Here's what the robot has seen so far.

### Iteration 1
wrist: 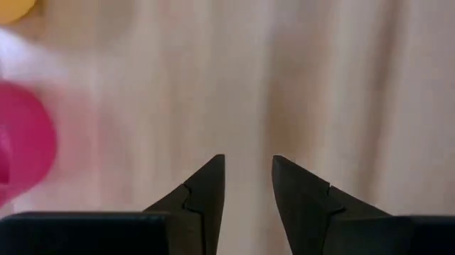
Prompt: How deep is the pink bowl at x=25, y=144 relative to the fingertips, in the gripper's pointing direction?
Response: approx. 6.7 cm


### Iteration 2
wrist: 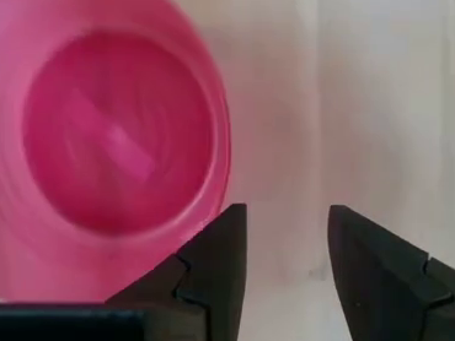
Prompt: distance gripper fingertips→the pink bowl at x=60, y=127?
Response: approx. 12.1 cm


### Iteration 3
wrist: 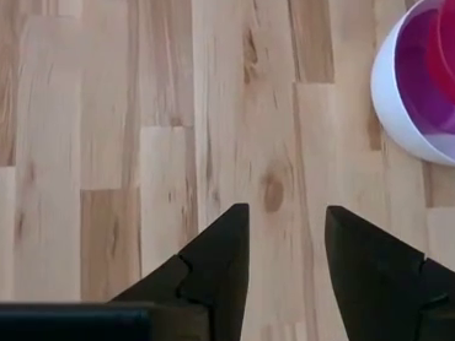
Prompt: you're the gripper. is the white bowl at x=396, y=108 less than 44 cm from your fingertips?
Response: yes

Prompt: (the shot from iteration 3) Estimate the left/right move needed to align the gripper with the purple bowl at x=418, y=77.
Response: right by 14.8 cm

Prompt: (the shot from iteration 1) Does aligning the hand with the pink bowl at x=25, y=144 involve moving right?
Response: no

